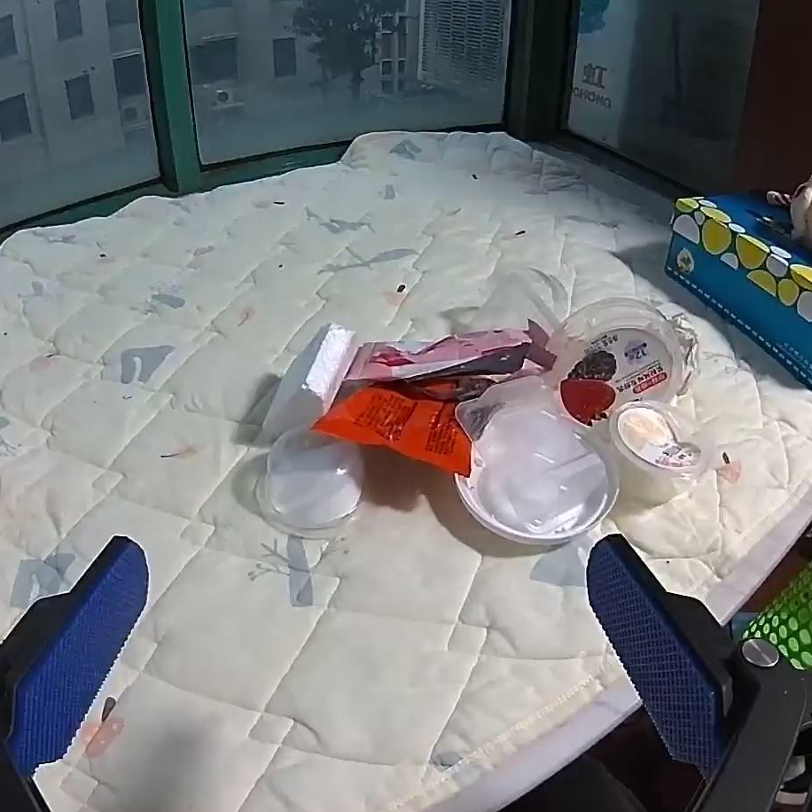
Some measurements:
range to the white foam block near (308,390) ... 30.1cm.
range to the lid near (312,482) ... 29.5cm.
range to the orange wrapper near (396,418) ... 31.3cm.
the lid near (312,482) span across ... 5.6cm.
